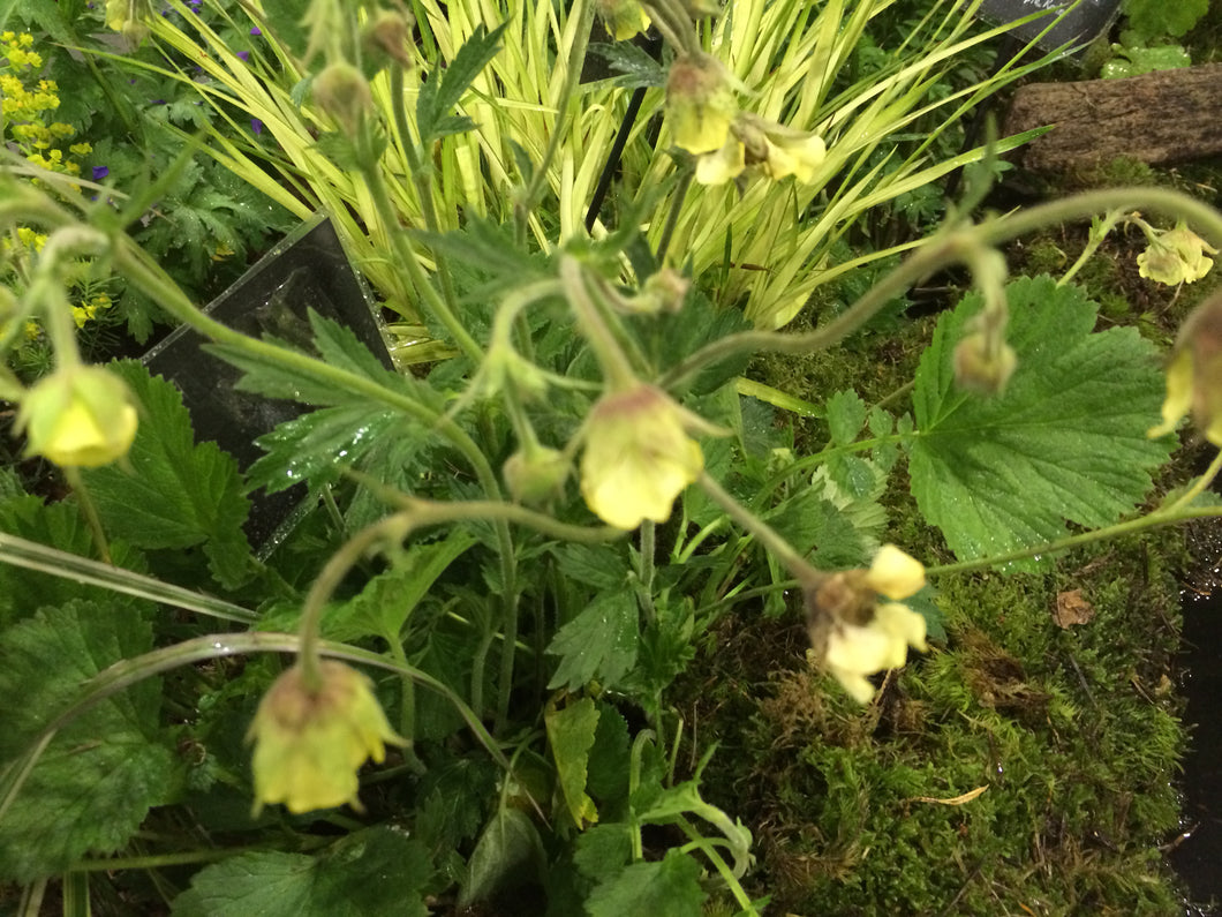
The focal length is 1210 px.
Q1. length the yellow nodding flower near column 317, row 738 please
Reply in plain English.
A1. The true length of the yellow nodding flower near column 317, row 738, not its pixel size, is 2.6 centimetres.

Q2. What depth would a depth sensor at the camera report for the yellow nodding flower near column 317, row 738? Reply in plain English.
A2. In this image, the depth of the yellow nodding flower near column 317, row 738 is roughly 17.9 centimetres.

Q3. the green serrated leaf near column 1036, row 428, width
Reply in plain English.
A3. From the image, the width of the green serrated leaf near column 1036, row 428 is estimated at 6.5 centimetres.

Q4. From the image, estimate how long the small yellow flower cluster near column 732, row 128 really is. Reply in plain English.
A4. Along its longest axis, the small yellow flower cluster near column 732, row 128 measures 3.2 centimetres.

Q5. Which has the lower depth value, the green serrated leaf near column 1036, row 428 or the small yellow flower cluster near column 732, row 128? Reply in plain English.
A5. For the green serrated leaf near column 1036, row 428 versus the small yellow flower cluster near column 732, row 128, closer to the camera is the small yellow flower cluster.

Q6. Kindly provide the distance between the yellow nodding flower near column 317, row 738 and the green serrated leaf near column 1036, row 428. Reply in plain English.
A6. The estimated distance from the green serrated leaf near column 1036, row 428 to the yellow nodding flower near column 317, row 738 is 19.9 centimetres.

